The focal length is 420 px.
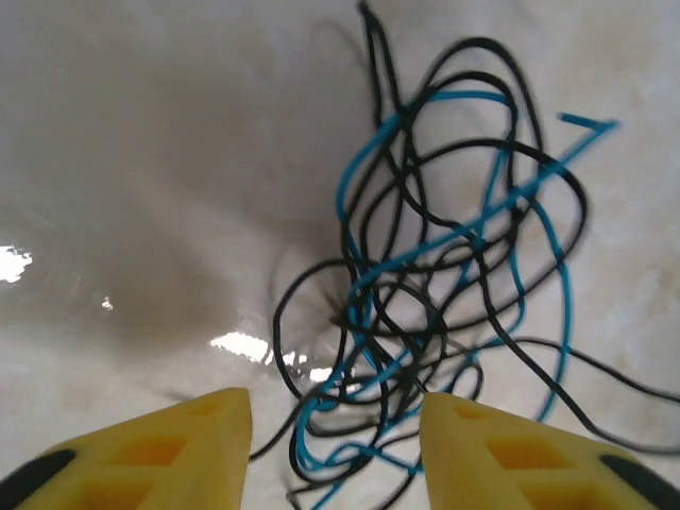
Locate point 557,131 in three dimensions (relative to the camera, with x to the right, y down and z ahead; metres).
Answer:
(0.063, -0.036, 0.116)

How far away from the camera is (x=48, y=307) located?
0.306 feet

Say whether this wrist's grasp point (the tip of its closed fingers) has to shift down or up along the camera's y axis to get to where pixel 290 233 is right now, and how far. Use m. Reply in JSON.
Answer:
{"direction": "up", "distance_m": 0.041}

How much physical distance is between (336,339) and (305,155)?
0.052 m

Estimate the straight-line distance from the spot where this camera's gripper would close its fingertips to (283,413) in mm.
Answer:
36

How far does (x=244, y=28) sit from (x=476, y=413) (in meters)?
0.089

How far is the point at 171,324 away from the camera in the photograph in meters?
0.103

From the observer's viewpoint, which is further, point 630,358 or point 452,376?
point 630,358

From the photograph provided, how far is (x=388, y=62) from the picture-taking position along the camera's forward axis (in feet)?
0.310

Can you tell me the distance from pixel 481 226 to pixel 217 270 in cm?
7.1

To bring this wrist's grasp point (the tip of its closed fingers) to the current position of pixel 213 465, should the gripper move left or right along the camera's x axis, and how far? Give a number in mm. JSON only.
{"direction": "left", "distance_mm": 19}

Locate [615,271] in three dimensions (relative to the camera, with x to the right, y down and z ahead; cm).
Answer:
(9.9, 0.5, 14.5)

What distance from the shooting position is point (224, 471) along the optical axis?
6.7 cm

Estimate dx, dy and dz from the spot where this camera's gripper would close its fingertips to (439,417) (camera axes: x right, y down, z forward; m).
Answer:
(0.019, -0.005, -0.016)

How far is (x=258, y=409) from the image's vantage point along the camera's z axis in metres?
0.121

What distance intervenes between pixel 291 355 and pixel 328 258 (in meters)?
0.030

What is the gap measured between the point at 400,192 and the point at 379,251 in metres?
0.017

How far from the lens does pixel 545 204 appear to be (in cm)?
12.4

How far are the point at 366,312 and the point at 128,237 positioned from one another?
0.062m

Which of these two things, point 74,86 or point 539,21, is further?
point 539,21

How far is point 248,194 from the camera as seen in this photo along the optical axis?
97 mm

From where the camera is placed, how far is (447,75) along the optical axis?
0.101 meters

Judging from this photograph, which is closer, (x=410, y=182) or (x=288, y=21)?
(x=288, y=21)

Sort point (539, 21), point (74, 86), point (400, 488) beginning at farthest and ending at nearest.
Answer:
point (400, 488), point (539, 21), point (74, 86)

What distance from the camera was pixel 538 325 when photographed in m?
0.143

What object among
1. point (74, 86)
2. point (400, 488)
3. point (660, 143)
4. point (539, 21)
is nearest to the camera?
point (74, 86)

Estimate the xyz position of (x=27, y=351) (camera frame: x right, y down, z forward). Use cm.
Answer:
(-7.0, 2.1, 9.5)
